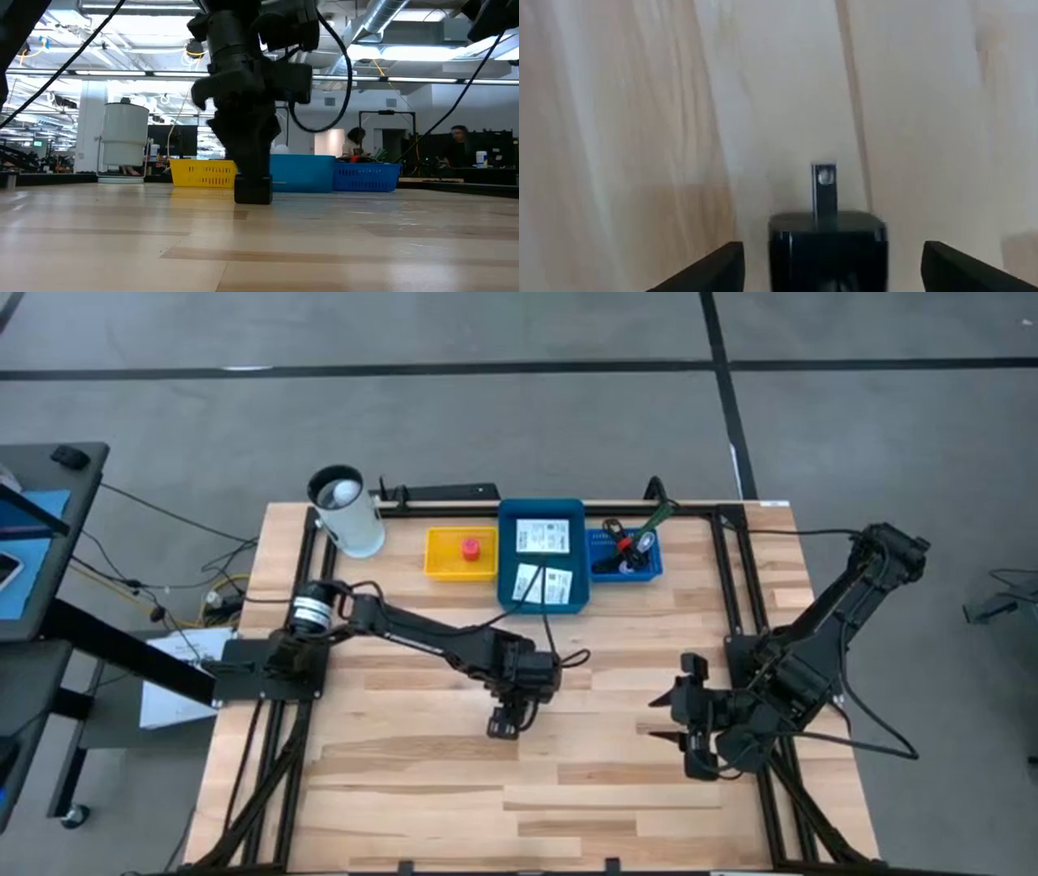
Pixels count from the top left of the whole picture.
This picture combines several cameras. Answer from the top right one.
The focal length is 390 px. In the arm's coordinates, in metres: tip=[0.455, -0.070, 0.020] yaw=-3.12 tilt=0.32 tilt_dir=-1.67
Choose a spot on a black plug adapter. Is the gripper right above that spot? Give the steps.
Black plug adapter: at (826, 288)
Spot straight below the gripper: (837, 259)
Gap right in the picture ≈ -0.004 m
Gap up in the picture ≈ -0.005 m
Picture right, in the arm's axes = (cos(yaw), sin(yaw)) = (cos(-3.12), sin(-3.12)) = (-1.000, -0.022)
Picture up, in the arm's axes = (-sin(yaw), cos(yaw)) = (0.022, -1.000)
Move = gap right × picture right + gap up × picture up = -0.004 × (-1.000, -0.022) + (-0.005) × (0.022, -1.000) = (0.004, 0.005) m
Target = tip + move = (0.455, -0.070) + (0.004, 0.005) = (0.459, -0.065) m
Distance to move = √(0.004² + 0.005²) = 0.006 m
Lined up (within 0.02 m)? 0.006 < 0.02, so yes
